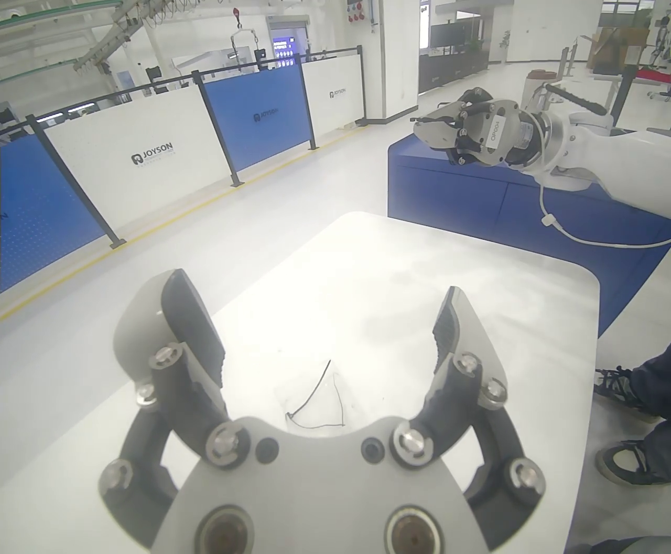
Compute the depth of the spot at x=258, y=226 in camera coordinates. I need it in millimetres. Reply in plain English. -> Measured from the camera, the spot at x=258, y=226 is 2230 millimetres away.
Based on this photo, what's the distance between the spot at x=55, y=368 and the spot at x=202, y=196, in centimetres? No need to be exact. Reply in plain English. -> The straight-line distance between the spot at x=55, y=368 and the spot at x=202, y=196 is 219 centimetres.
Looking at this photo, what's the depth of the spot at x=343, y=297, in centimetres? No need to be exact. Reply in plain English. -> Looking through the camera, the spot at x=343, y=297 is about 50 centimetres away.
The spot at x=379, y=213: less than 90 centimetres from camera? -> no
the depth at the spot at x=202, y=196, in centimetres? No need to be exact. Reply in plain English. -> From the viewpoint of this photo, the spot at x=202, y=196 is 295 centimetres away.
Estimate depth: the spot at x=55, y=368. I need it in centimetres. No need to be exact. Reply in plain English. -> The estimated depth of the spot at x=55, y=368 from the camera is 136 centimetres.
